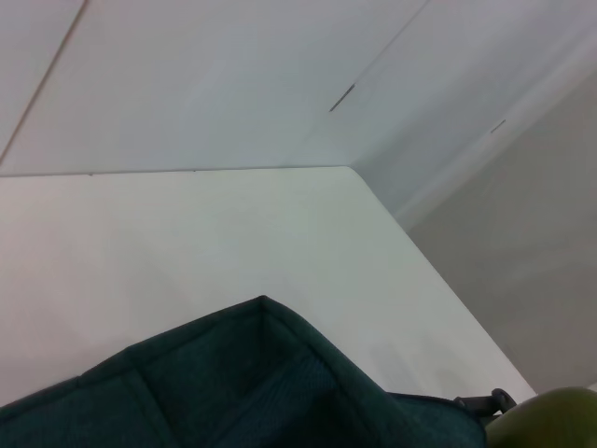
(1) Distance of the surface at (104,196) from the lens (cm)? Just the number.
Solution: 49.9
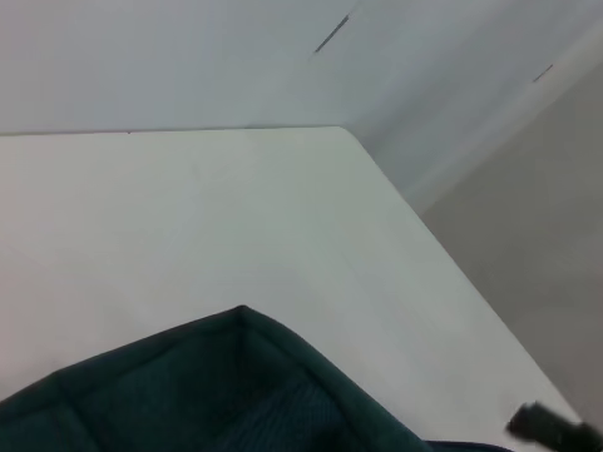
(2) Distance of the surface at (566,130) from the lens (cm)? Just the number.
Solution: 142.8
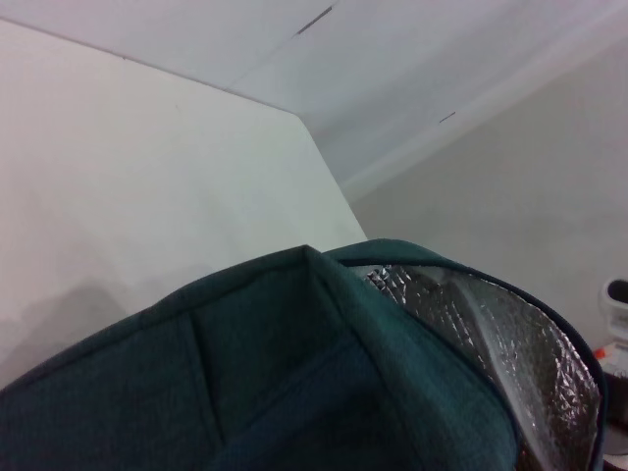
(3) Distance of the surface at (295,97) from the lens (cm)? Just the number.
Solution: 77.0
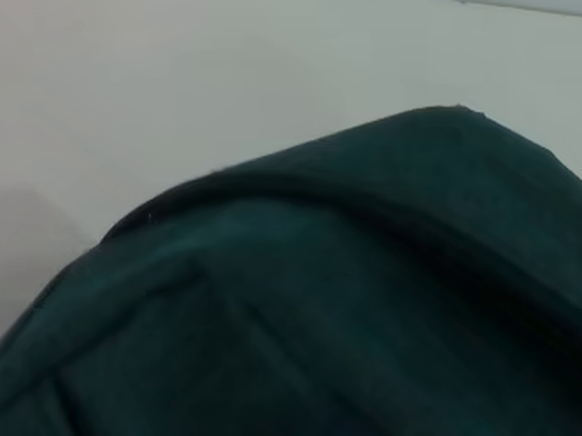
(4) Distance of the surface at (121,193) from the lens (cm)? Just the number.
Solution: 38.4
